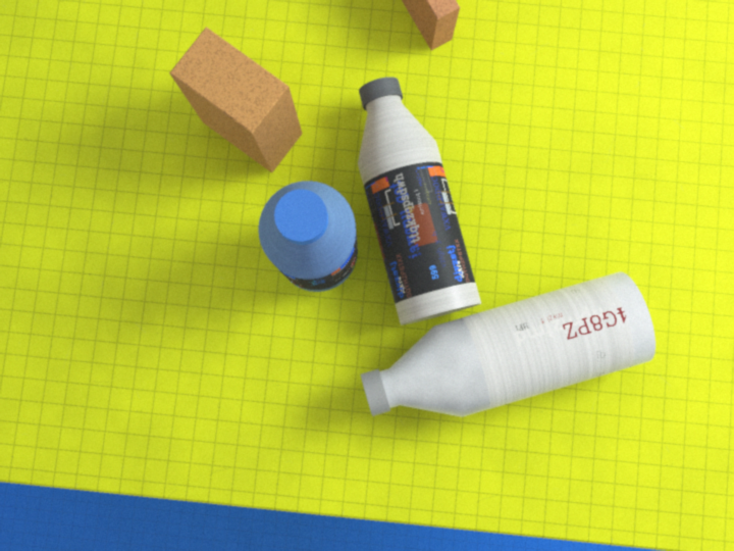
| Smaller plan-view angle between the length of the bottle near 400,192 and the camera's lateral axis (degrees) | 75 |
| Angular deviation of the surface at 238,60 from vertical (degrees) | 90 |
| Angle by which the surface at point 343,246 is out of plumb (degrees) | 31 |
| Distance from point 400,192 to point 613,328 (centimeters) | 16.7 |
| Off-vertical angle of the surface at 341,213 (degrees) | 31 |
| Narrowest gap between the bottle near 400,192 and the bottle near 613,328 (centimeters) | 0.6 |
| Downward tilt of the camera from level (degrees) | 83 |
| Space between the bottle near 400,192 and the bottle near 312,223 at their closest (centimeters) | 1.4 |
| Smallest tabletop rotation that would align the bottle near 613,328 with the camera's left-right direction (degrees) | 16 |
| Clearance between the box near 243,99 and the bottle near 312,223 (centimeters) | 3.9 |
